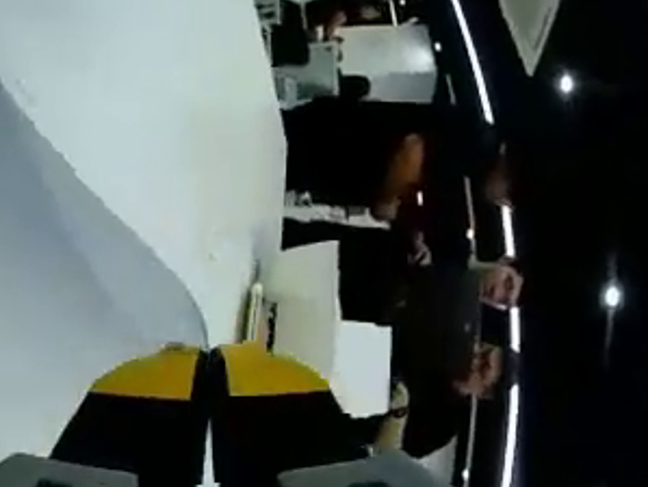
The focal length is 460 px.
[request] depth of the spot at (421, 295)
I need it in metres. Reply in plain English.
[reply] The depth is 1.40m.
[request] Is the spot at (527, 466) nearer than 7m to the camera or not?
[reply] Yes
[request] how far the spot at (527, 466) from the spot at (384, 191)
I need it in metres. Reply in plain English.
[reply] Just about 3.62m.
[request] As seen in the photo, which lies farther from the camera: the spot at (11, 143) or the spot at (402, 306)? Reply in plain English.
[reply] The spot at (402, 306), by depth.
